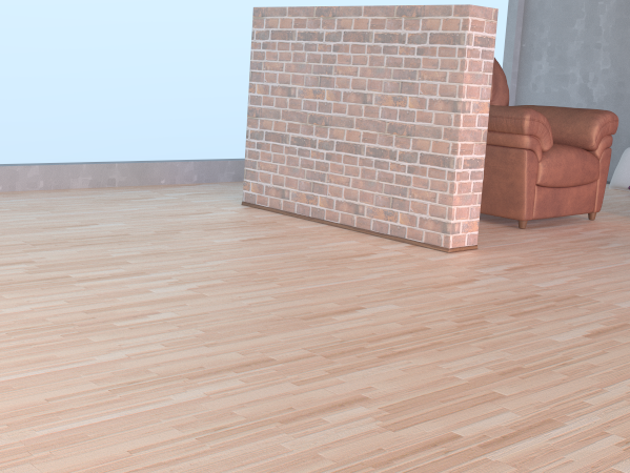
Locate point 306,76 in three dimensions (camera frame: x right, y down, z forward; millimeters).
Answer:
(-42, -799, 4615)

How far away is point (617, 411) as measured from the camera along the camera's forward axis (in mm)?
2218

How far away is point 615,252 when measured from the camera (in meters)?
4.34

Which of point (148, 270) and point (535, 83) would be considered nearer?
point (148, 270)

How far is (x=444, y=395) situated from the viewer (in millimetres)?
2239

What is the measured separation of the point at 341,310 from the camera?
2.96m

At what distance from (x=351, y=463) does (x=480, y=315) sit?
4.24ft

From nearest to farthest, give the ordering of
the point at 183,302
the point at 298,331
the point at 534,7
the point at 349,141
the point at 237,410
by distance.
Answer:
the point at 237,410, the point at 298,331, the point at 183,302, the point at 349,141, the point at 534,7

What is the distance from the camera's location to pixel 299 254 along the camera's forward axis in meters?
3.80

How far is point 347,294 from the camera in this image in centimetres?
317

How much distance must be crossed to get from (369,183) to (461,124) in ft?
1.91

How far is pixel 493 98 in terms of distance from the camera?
5521 millimetres

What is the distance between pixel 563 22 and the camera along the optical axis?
7.64m

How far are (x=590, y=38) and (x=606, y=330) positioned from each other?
200 inches

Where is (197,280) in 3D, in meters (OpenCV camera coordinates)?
(-0.41, 0.15, 3.23)

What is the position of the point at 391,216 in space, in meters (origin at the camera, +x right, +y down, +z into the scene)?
(0.35, -0.09, 4.28)

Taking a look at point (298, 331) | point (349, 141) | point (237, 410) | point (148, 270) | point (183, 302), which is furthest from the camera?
point (349, 141)

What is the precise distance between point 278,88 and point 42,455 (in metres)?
3.26

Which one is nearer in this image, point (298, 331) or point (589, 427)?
point (589, 427)

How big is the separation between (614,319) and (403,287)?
0.71 metres

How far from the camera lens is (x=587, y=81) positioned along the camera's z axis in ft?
24.7

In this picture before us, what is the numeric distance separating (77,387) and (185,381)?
0.83 ft
